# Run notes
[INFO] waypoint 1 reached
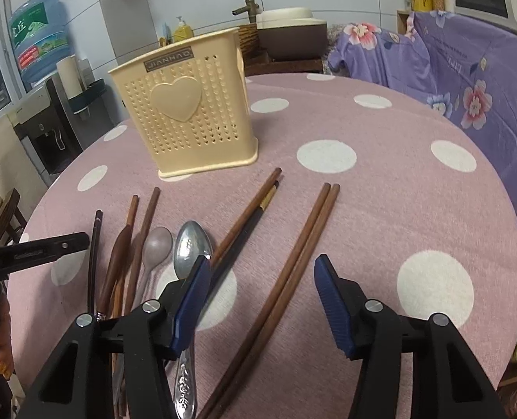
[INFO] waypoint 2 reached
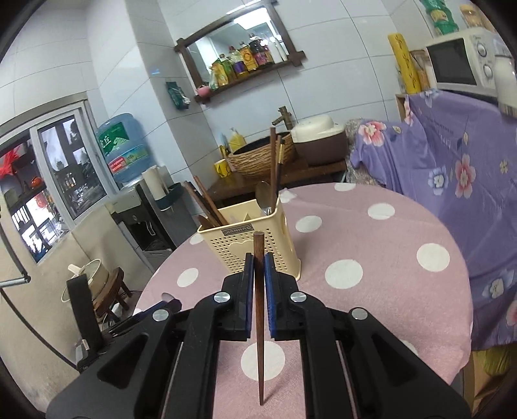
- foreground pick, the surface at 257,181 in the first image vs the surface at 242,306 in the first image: the surface at 242,306 in the first image
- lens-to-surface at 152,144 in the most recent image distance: 102 centimeters
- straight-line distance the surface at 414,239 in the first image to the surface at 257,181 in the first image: 16 centimeters
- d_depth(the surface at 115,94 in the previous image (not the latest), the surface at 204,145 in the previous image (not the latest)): 57 centimeters
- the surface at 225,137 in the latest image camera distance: 130 centimeters
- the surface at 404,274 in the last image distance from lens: 25 centimeters
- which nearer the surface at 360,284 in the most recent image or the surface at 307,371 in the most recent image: the surface at 307,371 in the most recent image
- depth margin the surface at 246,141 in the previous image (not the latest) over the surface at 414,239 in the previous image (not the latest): 9 centimeters
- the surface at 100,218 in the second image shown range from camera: 91 centimeters
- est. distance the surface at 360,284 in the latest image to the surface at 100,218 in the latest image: 128 centimeters
